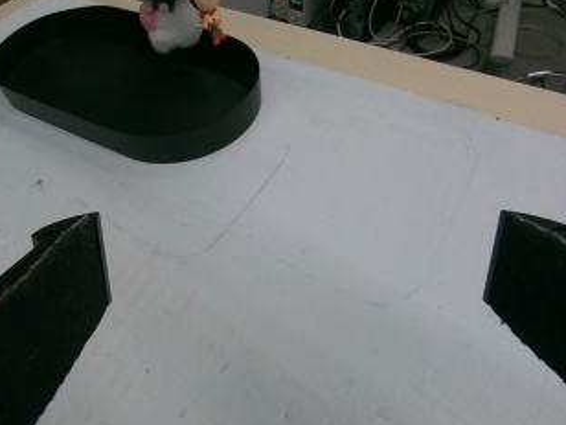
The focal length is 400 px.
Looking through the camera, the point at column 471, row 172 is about 31cm away.
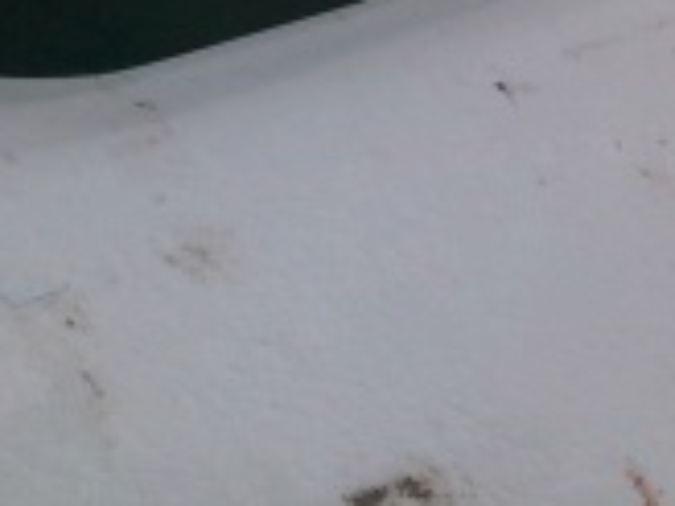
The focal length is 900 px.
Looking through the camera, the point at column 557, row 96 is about 30cm away.
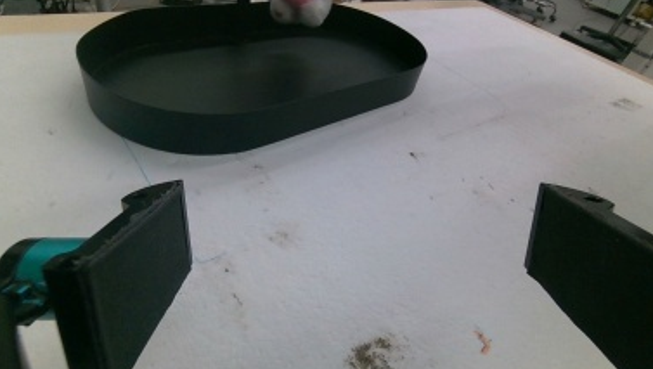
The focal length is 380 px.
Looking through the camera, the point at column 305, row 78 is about 34cm away.
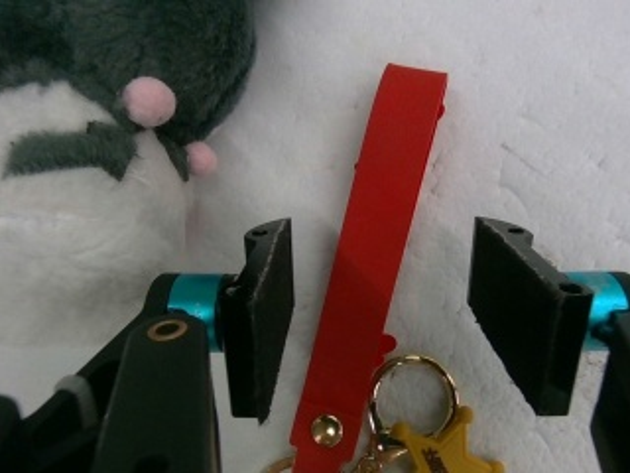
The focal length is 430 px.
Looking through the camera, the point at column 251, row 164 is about 13cm away.
